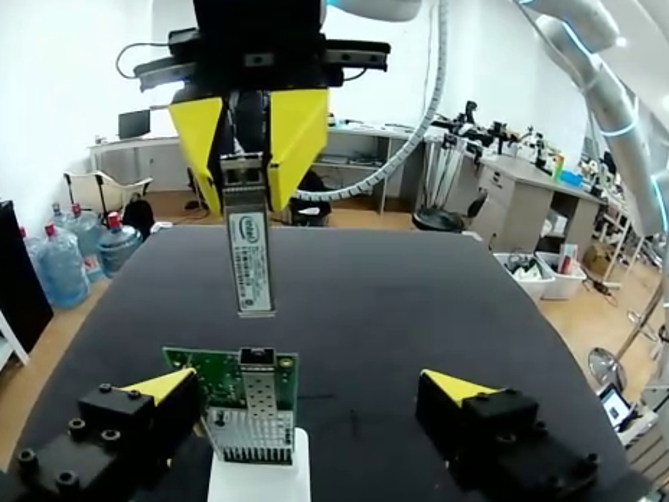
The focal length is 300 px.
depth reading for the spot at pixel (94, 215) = 144.0 centimetres
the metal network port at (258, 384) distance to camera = 12.9 centimetres
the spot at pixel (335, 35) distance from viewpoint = 221.5 centimetres
